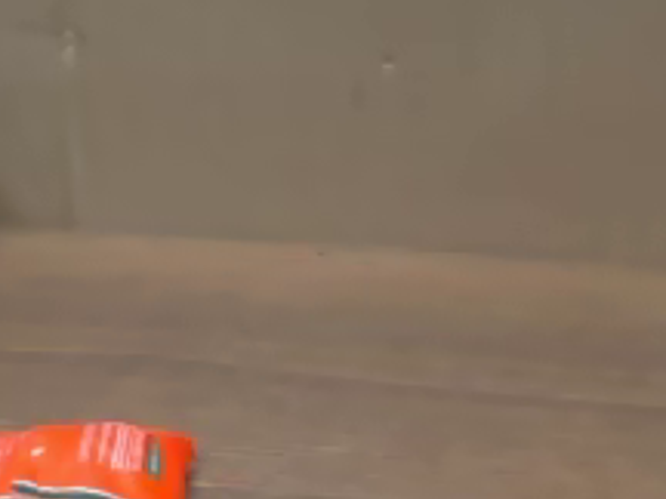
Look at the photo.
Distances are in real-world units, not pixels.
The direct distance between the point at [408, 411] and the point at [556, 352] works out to 10.2 cm.
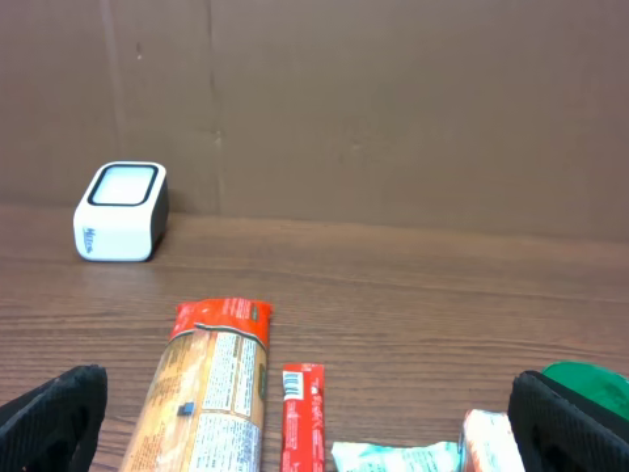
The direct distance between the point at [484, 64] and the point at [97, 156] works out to 55.4 cm.
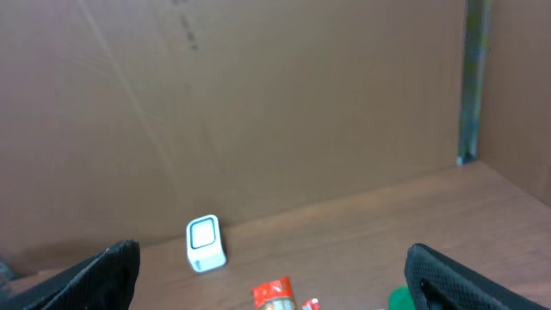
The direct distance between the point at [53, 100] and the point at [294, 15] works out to 61.7 cm.
